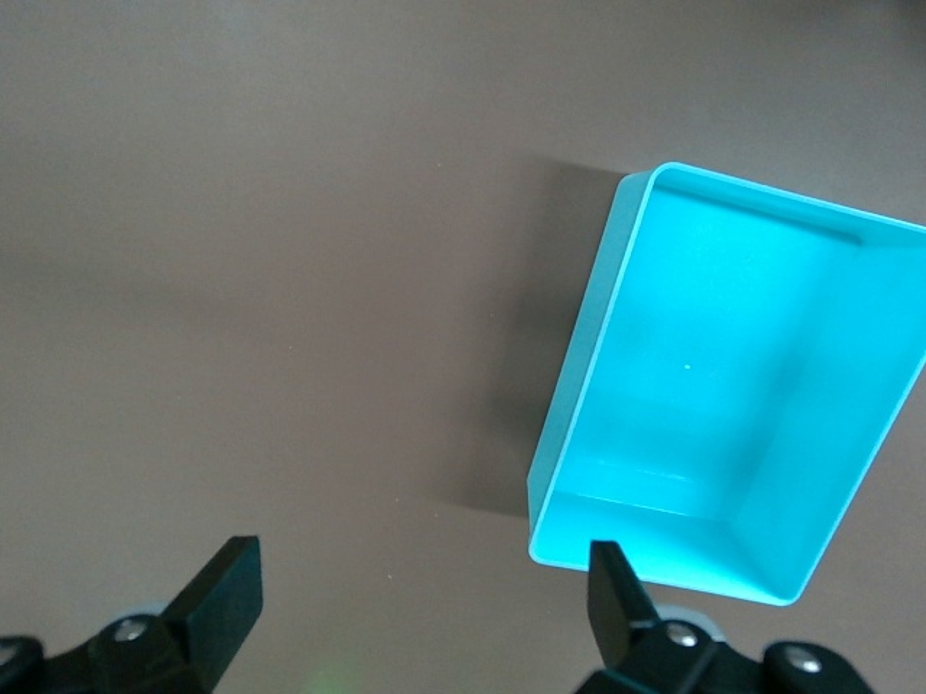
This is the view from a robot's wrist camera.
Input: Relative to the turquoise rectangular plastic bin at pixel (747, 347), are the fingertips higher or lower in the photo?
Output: In the photo, the fingertips appear lower than the turquoise rectangular plastic bin at pixel (747, 347).
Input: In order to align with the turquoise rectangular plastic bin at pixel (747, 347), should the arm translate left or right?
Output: Right, judging by the image.
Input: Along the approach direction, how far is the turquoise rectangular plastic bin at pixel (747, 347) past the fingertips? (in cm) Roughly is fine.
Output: That'd be 34 cm.
